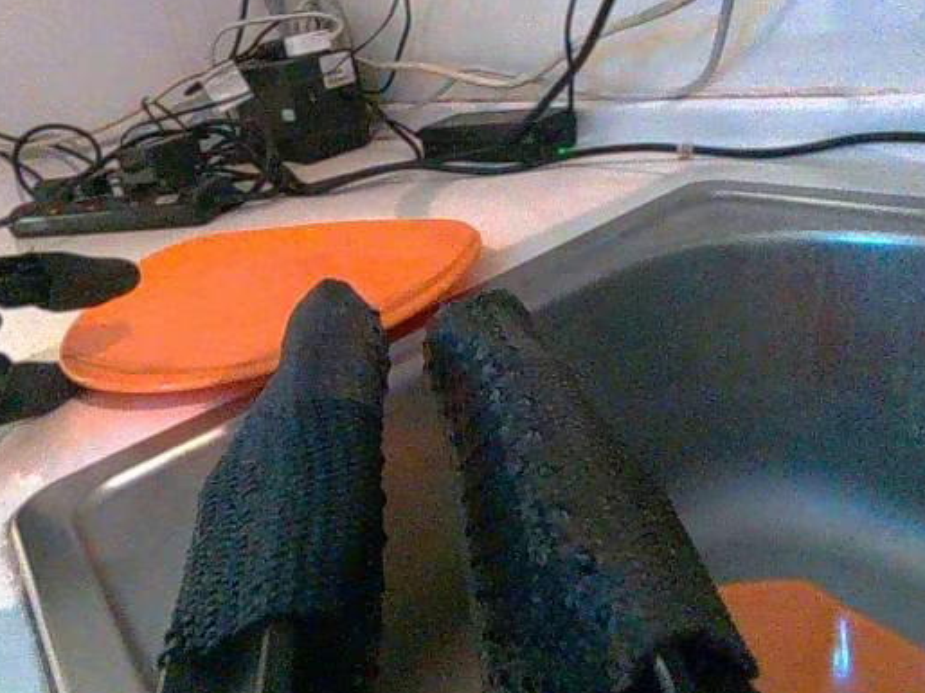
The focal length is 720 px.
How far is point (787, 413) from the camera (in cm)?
37.0
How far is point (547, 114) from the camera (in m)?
0.584
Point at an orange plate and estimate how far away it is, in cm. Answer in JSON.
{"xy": [204, 319], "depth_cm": 38.9}
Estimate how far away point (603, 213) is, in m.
0.436
